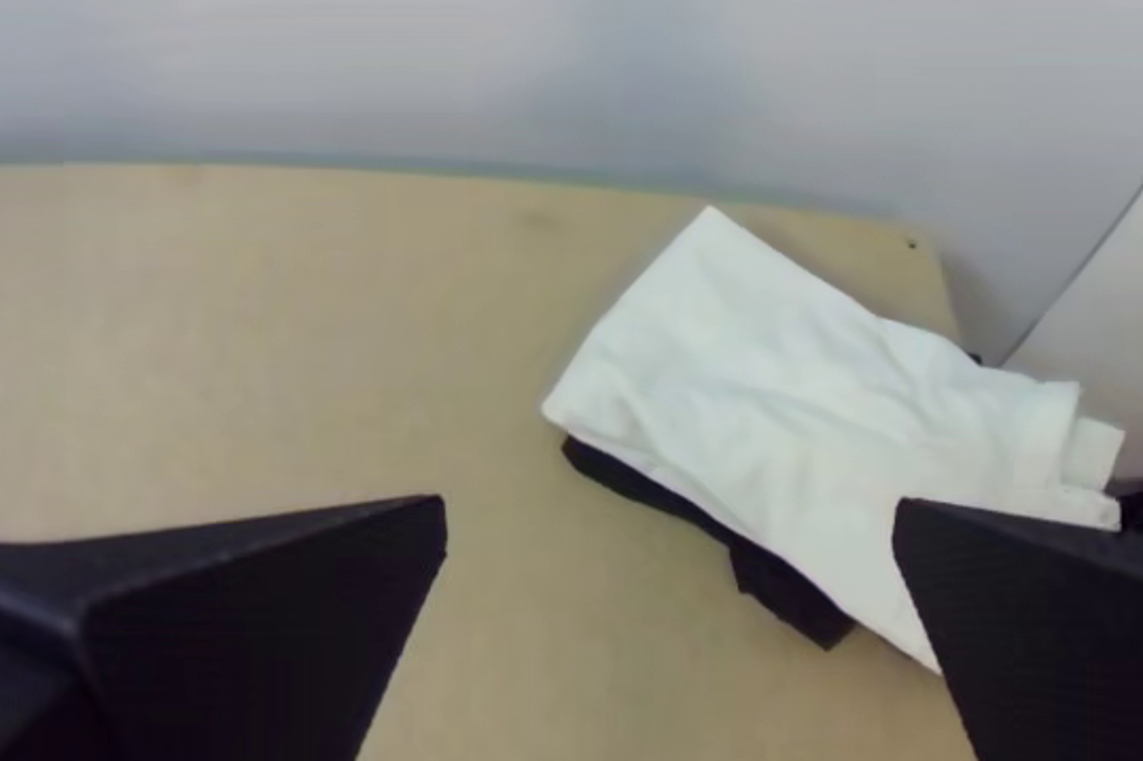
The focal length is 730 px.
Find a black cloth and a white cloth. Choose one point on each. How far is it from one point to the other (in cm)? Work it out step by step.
Black cloth: at (777, 586), depth ≈ 37.0 cm
White cloth: at (783, 403), depth ≈ 38.1 cm
Difference in the image plane ≈ 9.8 cm
Depth difference = 38.1 − 37.0 = 1.1 cm
Total distance = √(difference in the image plane² + depth difference²) = √(9.8² + 1.1²) = 9.9 cm
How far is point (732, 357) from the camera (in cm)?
40.2
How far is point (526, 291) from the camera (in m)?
0.480
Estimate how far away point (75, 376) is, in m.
0.376
